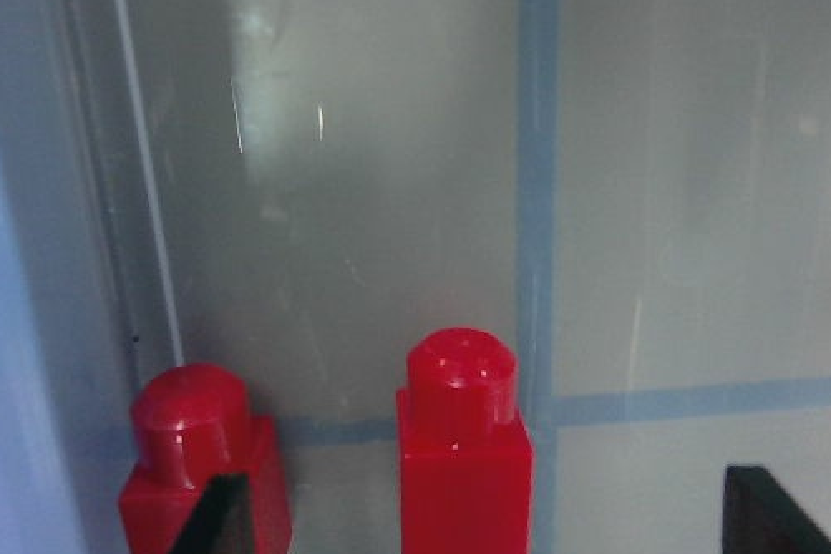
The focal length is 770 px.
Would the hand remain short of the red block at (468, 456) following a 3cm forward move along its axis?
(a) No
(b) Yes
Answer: a
